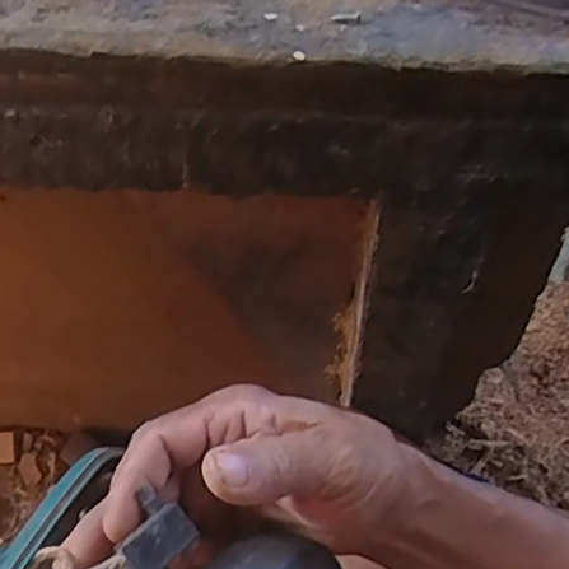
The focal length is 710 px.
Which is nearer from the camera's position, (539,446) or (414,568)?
(414,568)

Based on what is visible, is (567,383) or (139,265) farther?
(567,383)

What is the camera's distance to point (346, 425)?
309 millimetres

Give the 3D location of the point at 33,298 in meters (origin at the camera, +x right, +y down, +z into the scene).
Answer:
(-0.243, 0.013, 0.671)

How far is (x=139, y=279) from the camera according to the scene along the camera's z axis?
2.110 feet

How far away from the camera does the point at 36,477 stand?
799 millimetres

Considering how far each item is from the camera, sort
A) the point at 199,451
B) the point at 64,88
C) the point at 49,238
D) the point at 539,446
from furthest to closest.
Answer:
the point at 539,446, the point at 49,238, the point at 64,88, the point at 199,451

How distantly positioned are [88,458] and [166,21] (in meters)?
0.22

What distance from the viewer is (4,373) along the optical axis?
0.74m

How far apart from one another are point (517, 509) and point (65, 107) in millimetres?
314

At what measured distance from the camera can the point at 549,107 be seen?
373 mm

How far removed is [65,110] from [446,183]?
209 mm

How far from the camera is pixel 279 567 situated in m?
0.29

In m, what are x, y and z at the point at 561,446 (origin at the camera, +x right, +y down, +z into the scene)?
(0.318, 0.187, 0.836)

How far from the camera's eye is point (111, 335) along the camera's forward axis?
27.64 inches

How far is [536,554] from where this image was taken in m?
0.37

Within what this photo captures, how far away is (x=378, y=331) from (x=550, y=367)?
483 mm

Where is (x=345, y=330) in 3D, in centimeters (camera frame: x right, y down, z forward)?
(4.5, 3.4, 53.0)

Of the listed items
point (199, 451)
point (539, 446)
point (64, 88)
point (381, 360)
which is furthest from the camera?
point (539, 446)

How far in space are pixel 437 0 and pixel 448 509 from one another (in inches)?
10.51

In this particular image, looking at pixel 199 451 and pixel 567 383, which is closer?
pixel 199 451

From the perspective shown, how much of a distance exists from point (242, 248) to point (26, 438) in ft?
1.53

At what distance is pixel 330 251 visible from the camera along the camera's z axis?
0.49 meters
